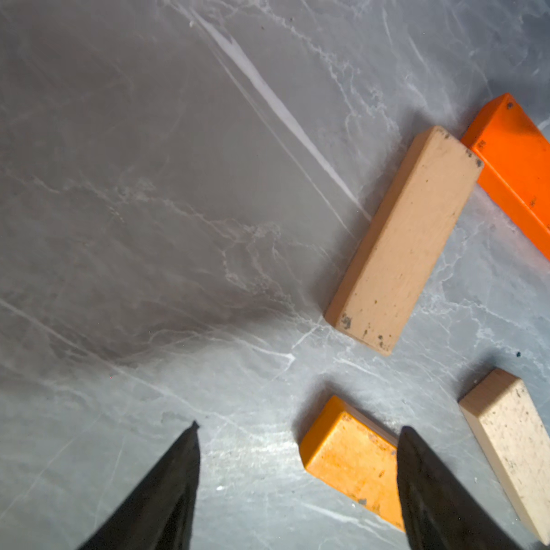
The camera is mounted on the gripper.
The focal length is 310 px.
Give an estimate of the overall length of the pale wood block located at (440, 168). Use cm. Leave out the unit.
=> 8.9
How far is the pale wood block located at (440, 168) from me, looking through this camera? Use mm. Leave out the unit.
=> 129
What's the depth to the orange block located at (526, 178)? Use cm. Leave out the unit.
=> 13.8
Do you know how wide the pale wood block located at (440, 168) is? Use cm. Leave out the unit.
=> 3.2
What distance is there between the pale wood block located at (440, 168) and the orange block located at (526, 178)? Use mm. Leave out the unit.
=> 44
